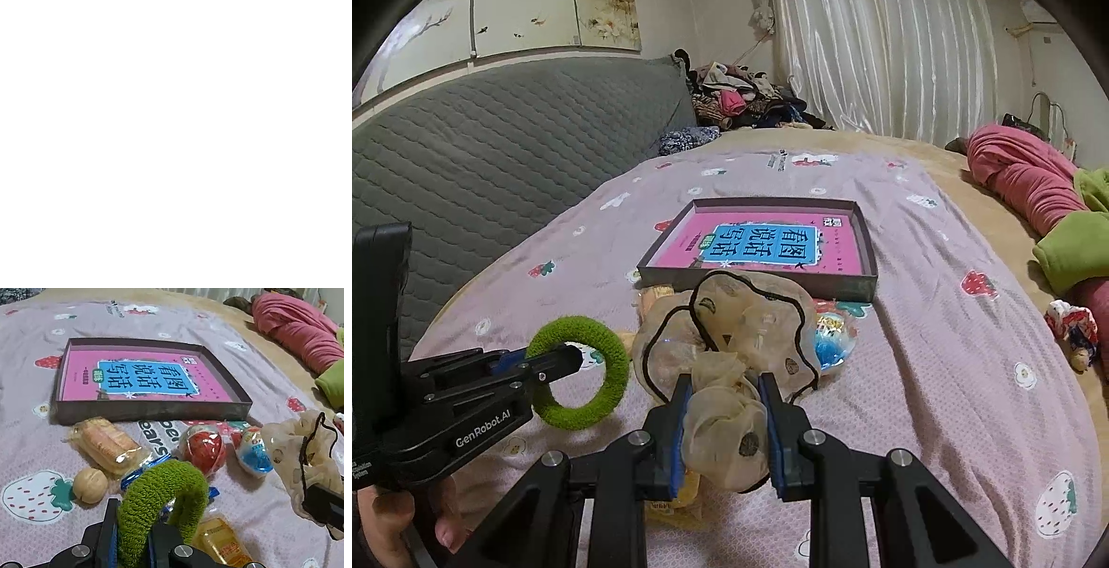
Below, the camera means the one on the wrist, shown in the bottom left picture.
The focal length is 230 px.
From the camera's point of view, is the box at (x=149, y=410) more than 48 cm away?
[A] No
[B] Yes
[A]

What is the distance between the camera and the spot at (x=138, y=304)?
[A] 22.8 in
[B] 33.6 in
[B]

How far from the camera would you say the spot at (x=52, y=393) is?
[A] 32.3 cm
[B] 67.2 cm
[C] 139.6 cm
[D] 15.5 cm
[A]

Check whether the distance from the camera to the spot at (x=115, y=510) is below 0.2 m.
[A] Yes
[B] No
[A]

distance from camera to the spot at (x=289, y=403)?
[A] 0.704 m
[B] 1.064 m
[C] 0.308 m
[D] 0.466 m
[D]

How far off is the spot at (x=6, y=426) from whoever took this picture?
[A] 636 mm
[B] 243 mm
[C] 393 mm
[B]

